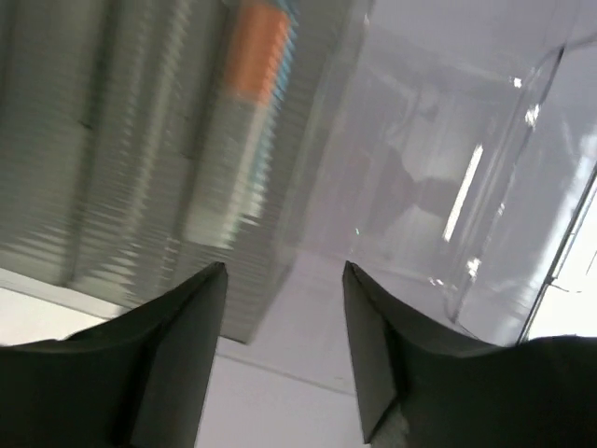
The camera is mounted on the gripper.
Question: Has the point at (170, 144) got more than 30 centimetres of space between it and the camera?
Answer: no

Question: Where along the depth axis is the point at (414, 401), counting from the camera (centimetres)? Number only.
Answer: 6.0

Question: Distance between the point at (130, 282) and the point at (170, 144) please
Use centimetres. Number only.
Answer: 7.4

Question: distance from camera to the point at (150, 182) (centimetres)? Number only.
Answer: 17.7

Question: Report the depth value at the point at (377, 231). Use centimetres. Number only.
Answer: 35.3

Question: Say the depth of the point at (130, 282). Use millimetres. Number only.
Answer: 187

